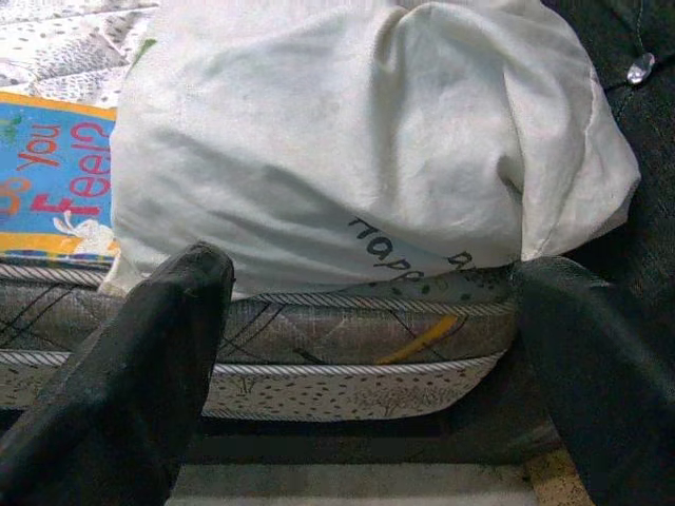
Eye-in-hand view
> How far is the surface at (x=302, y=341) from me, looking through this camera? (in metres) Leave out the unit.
0.327
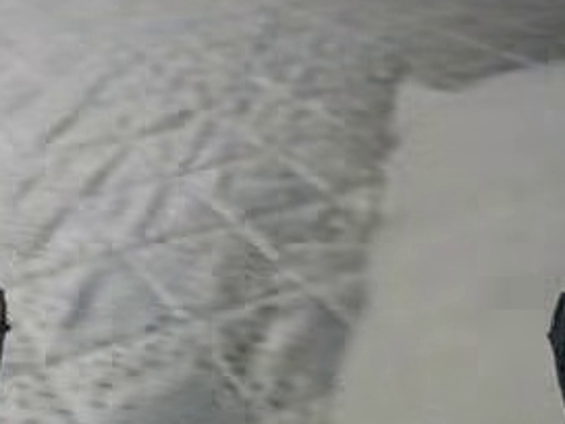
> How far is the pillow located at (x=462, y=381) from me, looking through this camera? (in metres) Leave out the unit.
0.330
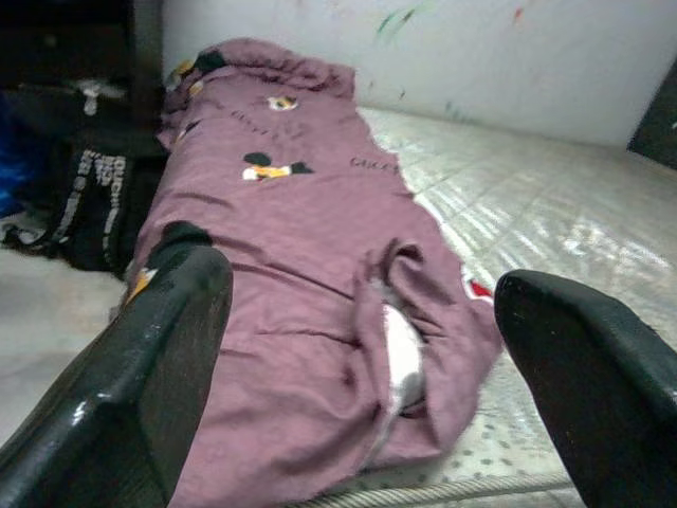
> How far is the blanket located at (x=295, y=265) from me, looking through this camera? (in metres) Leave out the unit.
0.508
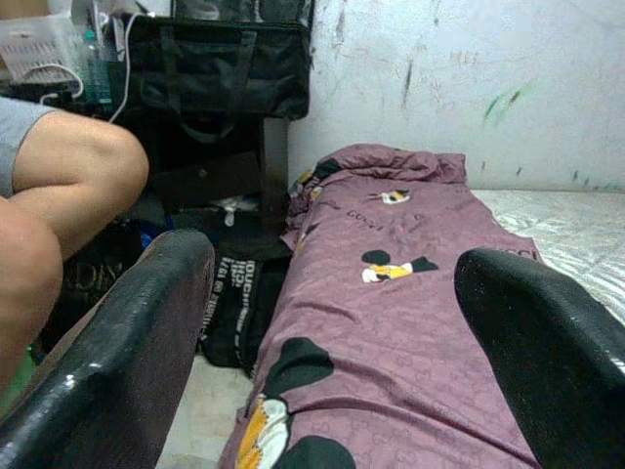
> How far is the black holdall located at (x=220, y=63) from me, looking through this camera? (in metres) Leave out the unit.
0.914
